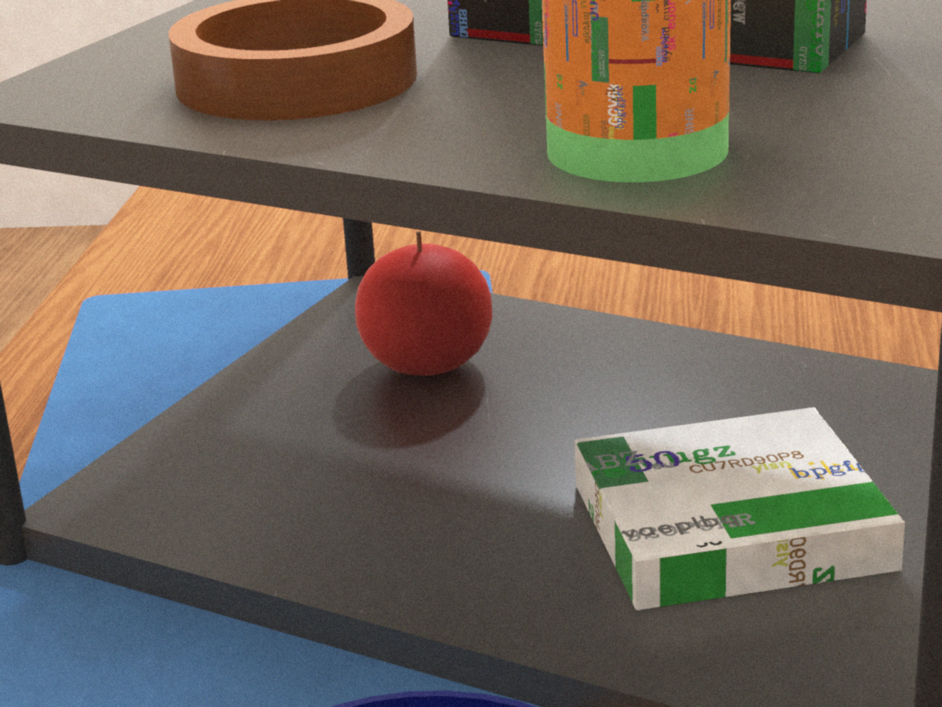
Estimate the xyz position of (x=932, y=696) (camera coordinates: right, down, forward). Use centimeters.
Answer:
(15.1, 11.2, 57.8)

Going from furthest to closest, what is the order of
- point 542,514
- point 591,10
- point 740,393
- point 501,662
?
1. point 740,393
2. point 542,514
3. point 501,662
4. point 591,10

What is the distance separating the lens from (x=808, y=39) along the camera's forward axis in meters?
0.685

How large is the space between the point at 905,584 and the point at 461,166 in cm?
25.3

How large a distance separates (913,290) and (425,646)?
0.257 meters

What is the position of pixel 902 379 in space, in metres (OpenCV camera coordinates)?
(0.211, 0.012, 0.865)

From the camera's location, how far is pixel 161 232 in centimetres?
114.5

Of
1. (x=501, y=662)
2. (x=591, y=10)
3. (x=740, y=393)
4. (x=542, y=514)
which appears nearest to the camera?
(x=591, y=10)

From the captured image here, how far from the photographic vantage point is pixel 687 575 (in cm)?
69.5

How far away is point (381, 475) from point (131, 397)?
7.36 inches

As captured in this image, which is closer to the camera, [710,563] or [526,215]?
[526,215]

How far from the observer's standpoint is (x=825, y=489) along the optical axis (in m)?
0.728

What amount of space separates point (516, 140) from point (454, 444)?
0.746ft

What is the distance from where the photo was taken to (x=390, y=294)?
0.860 metres

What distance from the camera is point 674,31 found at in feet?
1.873

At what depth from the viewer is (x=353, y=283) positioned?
1005 mm

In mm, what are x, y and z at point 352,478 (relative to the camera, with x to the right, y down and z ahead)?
(-54, 57, 804)

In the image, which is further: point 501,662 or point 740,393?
point 740,393

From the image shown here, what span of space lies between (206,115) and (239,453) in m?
0.204

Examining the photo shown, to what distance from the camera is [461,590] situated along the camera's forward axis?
718mm

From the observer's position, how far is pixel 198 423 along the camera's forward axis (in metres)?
0.861

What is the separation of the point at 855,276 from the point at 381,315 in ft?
1.187
